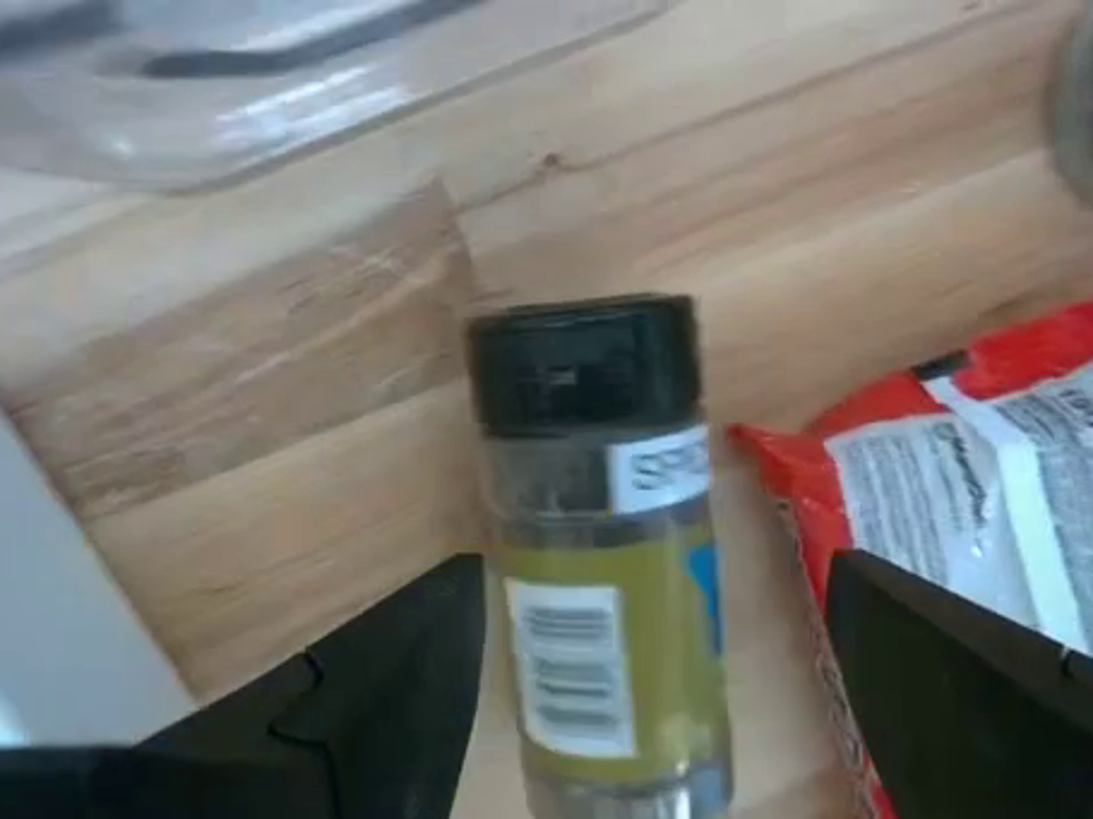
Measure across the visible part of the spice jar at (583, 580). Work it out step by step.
Physical span ≈ 3.8 cm
Edge pixels: (503, 588), (718, 567)
Span in pixels = √((718 − 503)² + (588 − 567)²) = 216 px
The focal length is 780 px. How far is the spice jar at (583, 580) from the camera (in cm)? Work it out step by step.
Depth = focal length × physical span / span in pixels = 780 × 3.8 / 216 = 13.7 cm
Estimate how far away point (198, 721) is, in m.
0.060
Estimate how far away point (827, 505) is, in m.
0.165
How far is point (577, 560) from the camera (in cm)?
12.8
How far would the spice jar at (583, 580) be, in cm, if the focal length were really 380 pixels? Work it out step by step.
Depth = focal length × physical span / span in pixels = 380 × 3.8 / 216 = 6.7 cm
